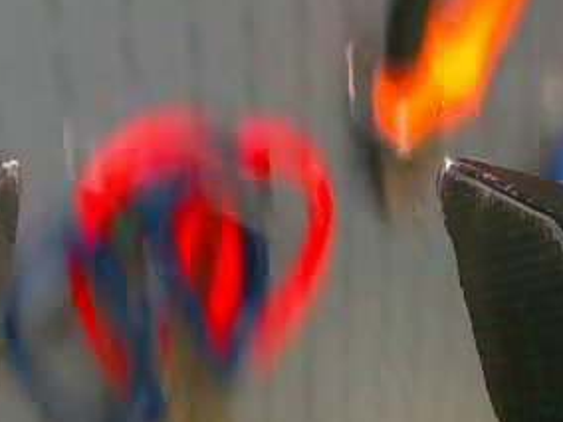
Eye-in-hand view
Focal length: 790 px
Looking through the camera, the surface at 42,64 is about 0.23 metres away.
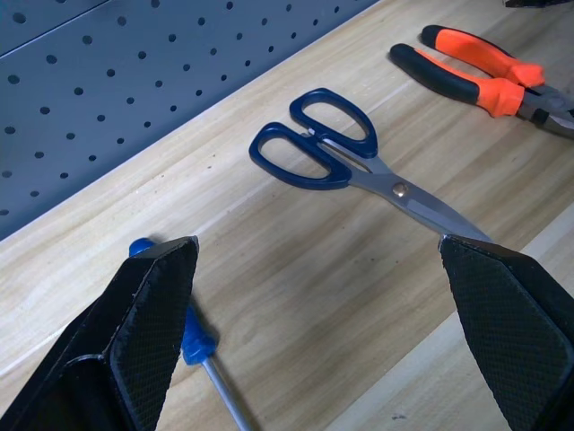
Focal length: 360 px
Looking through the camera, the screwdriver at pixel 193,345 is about 0.19 metres away.
